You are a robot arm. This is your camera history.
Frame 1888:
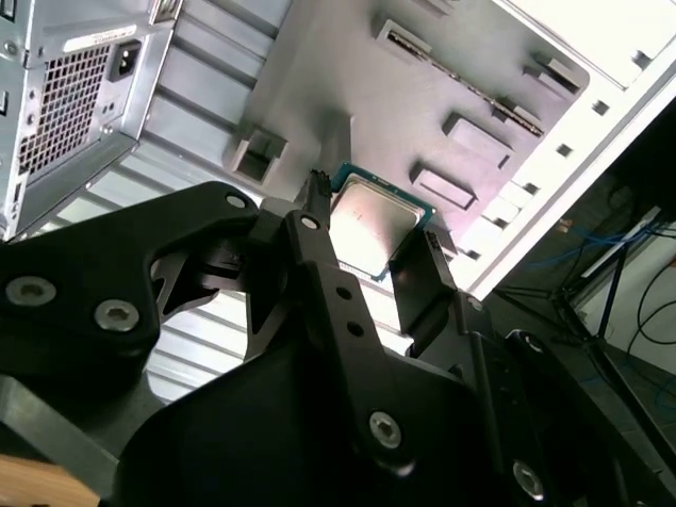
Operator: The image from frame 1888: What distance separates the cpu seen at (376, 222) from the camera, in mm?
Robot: 146 millimetres from the camera.
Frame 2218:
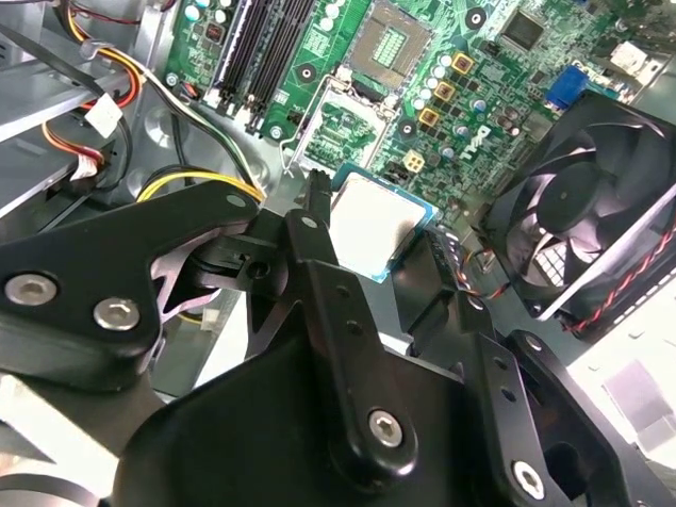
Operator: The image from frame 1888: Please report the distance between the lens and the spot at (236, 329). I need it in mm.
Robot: Looks like 461 millimetres.
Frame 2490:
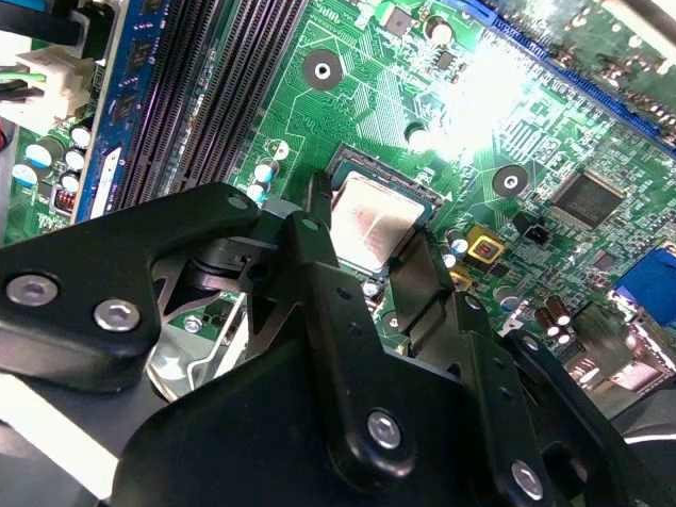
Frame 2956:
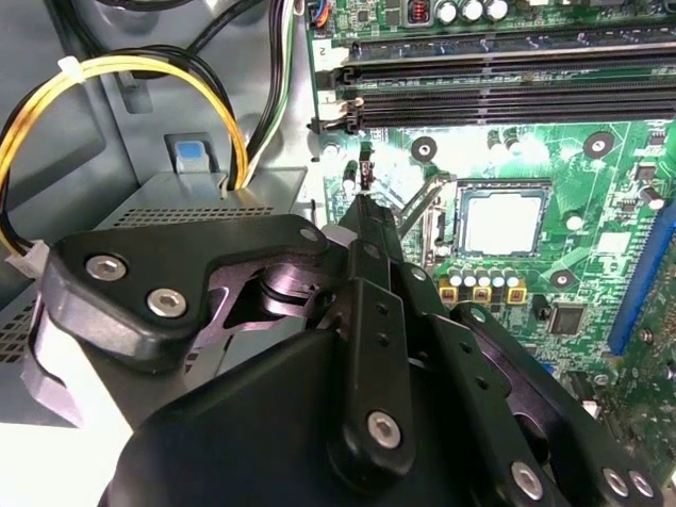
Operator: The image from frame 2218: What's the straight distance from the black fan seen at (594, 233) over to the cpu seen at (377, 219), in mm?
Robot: Best guess: 109 millimetres.
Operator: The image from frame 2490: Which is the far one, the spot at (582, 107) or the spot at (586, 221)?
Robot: The spot at (586, 221) is farther.
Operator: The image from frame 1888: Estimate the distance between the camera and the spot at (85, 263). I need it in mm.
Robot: The camera is 71 millimetres from the spot at (85, 263).
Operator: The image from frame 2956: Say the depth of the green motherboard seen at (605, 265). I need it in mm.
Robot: Roughly 217 millimetres.
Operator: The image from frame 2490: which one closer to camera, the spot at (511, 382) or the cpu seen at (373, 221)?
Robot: The spot at (511, 382), I think.
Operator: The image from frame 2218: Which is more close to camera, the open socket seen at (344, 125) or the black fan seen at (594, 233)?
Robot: the black fan
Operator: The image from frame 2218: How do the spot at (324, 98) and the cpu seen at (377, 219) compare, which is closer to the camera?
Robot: The cpu seen at (377, 219) is closer.
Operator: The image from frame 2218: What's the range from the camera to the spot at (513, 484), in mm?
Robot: Somewhere near 65 millimetres.
